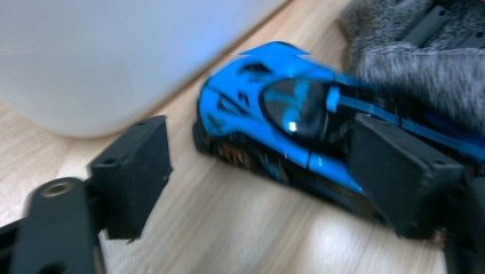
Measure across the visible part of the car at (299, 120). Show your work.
Actual span ≈ 10.7 cm
Edges: (206, 81), (466, 191)
Span in the image = √((466 - 206)² + (191 - 81)²) = 282 px
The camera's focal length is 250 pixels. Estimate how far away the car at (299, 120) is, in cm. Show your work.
Distance = focal length · actual span / span in the image = 250 · 10.7 / 282 = 9.5 cm
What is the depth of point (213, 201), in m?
0.115
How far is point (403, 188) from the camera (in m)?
0.068
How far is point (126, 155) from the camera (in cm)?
6.9
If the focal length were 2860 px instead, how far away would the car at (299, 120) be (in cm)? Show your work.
Distance = focal length · actual span / span in the image = 2860 · 10.7 / 282 = 108.5 cm
